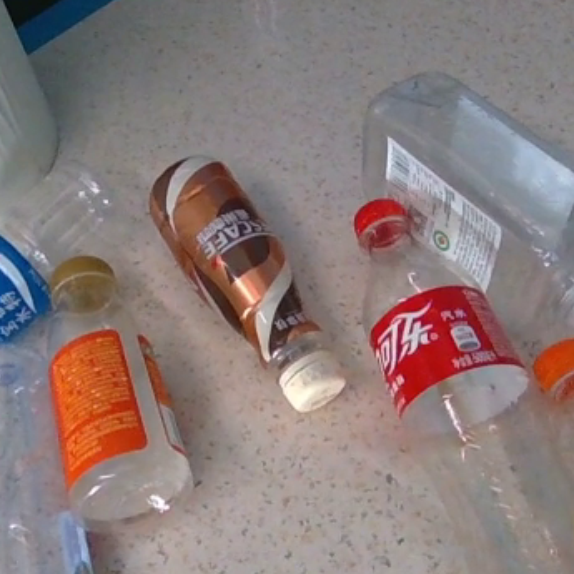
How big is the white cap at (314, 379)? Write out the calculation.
Actual size ≈ 3.1 cm
Endpoints: (286, 397), (338, 365)
Apparent size = √((338 - 286)² + (397 - 365)²) = 61 px
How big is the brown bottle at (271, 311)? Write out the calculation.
Actual size ≈ 16.4 cm
Endpoints: (168, 169), (333, 396)
Apparent size = √((333 - 168)² + (396 - 169)²) = 281 px
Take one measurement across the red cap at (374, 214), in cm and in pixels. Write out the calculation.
Actual size ≈ 2.7 cm
Endpoints: (355, 222), (400, 205)
Apparent size = √((400 - 355)² + (222 - 205)²) = 48 px
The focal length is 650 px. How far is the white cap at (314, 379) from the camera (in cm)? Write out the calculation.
Depth = focal length × actual size / apparent size = 650 × 3.1 / 61 = 33.0 cm
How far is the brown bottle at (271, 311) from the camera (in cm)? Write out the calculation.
Depth = focal length × actual size / apparent size = 650 × 16.4 / 281 = 37.9 cm
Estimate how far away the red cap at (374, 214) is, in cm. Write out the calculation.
Depth = focal length × actual size / apparent size = 650 × 2.7 / 48 = 36.6 cm
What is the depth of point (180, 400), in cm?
36.8
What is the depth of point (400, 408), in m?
0.30
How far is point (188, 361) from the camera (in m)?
0.38
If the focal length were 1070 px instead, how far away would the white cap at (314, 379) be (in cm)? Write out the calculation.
Depth = focal length × actual size / apparent size = 1070 × 3.1 / 61 = 54.4 cm
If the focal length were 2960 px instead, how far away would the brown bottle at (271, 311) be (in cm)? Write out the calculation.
Depth = focal length × actual size / apparent size = 2960 × 16.4 / 281 = 172.8 cm
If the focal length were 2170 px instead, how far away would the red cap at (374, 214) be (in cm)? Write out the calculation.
Depth = focal length × actual size / apparent size = 2170 × 2.7 / 48 = 122.1 cm
